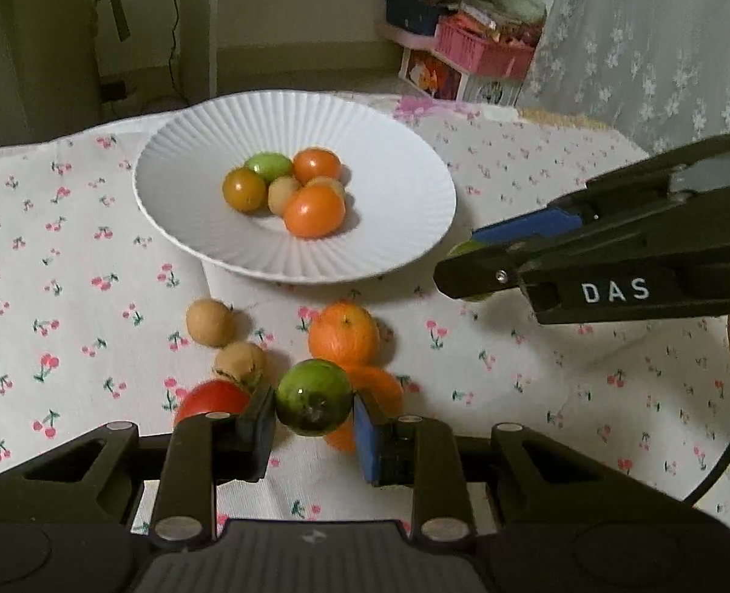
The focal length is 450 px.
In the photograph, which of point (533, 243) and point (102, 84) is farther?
point (102, 84)

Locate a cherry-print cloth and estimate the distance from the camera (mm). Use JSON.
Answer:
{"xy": [53, 303], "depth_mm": 228}

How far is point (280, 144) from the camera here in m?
0.339

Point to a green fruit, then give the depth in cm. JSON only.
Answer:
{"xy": [315, 405], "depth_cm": 14.1}

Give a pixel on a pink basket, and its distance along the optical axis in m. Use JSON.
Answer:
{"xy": [483, 44], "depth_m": 1.044}

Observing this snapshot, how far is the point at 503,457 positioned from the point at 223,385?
136 millimetres

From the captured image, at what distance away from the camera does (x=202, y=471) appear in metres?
0.077

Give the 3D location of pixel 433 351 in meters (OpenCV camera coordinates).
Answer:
(0.041, 0.032, 0.263)

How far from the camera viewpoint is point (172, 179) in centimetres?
27.1

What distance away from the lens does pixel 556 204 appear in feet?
0.606

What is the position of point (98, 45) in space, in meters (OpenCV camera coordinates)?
(-0.667, -0.656, 0.884)

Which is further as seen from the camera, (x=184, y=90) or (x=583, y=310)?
(x=184, y=90)

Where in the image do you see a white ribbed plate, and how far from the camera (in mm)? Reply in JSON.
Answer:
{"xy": [218, 133], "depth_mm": 318}

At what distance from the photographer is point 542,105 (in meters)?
1.121

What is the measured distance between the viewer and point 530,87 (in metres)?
1.144

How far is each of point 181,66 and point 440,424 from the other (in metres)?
1.160

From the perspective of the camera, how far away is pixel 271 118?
342 millimetres

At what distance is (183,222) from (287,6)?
1.191m

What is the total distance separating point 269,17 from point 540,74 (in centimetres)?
79.1

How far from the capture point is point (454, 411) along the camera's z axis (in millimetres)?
240

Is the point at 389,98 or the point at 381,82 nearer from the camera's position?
the point at 389,98
